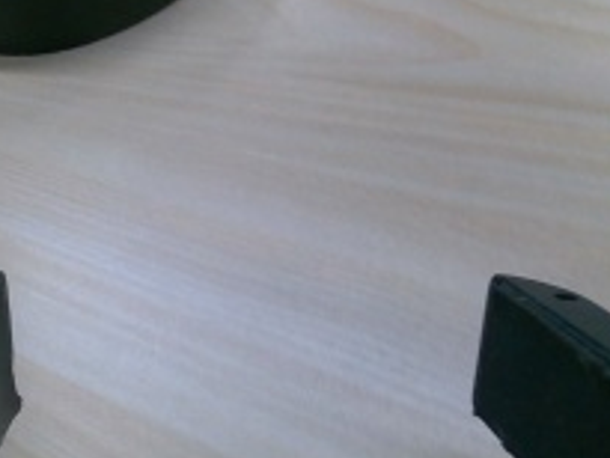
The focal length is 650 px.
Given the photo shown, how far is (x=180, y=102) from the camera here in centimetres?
20.5

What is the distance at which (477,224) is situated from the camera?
0.173 metres

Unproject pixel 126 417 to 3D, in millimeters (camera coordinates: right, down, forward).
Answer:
(-45, 48, 157)

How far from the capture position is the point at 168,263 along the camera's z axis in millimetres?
178

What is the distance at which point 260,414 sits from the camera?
0.155 meters

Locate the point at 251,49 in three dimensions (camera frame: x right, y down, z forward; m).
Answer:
(-0.018, -0.058, 0.211)

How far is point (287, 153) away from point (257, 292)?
0.144 feet

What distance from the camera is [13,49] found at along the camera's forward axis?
0.223 m

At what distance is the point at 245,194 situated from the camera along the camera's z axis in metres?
0.185

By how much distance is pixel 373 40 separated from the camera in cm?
20.6

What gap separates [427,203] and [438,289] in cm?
2.5

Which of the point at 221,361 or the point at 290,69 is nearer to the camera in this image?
the point at 221,361

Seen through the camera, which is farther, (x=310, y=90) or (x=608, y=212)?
(x=310, y=90)

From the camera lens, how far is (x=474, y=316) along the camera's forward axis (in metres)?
0.161

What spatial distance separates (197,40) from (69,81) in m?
0.047

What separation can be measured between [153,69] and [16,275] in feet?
0.268

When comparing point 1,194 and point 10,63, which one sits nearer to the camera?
point 1,194
